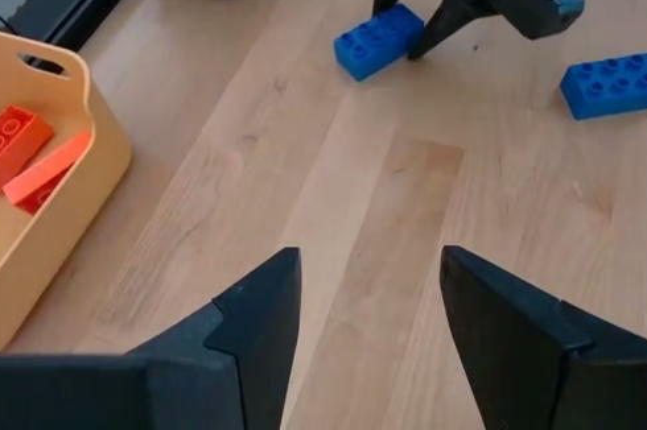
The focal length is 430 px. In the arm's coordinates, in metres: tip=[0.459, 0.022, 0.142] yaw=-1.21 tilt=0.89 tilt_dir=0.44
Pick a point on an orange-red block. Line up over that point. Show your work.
Orange-red block: pixel (16, 135)
Going straight down, the gripper lands at: (378, 364)
Error right in the picture ≈ -0.257 m
Error up in the picture ≈ 0.160 m
Picture right, in the arm's axes = (cos(yaw), sin(yaw)) = (cos(-1.21), sin(-1.21)) = (0.353, -0.936)
Picture up, in the arm's axes = (-sin(yaw), cos(yaw)) = (0.936, 0.353)
Move = error right × picture right + error up × picture up = -0.257 × (0.353, -0.936) + 0.160 × (0.936, 0.353) = (0.059, 0.297) m
New position = tip + move = (0.459, 0.022) + (0.059, 0.297) = (0.518, 0.319) m
Distance to move = √(0.059² + 0.297²) = 0.303 m
Lined up already (within 0.02 m)? 0.303 ≥ 0.02, so no
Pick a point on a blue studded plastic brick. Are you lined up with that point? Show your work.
Blue studded plastic brick: pixel (633, 82)
Going straight down, the gripper lands at: (378, 364)
Error right in the picture ≈ 0.171 m
Error up in the picture ≈ 0.159 m
Picture right, in the arm's axes = (cos(yaw), sin(yaw)) = (cos(-1.21), sin(-1.21)) = (0.353, -0.936)
Picture up, in the arm's axes = (-sin(yaw), cos(yaw)) = (0.936, 0.353)
Move = error right × picture right + error up × picture up = 0.171 × (0.353, -0.936) + 0.159 × (0.936, 0.353) = (0.209, -0.104) m
New position = tip + move = (0.459, 0.022) + (0.209, -0.104) = (0.668, -0.082) m
Distance to move = √(0.209² + (-0.104)²) = 0.233 m
Lined up (within 0.02 m)? 0.233 ≥ 0.02, so no
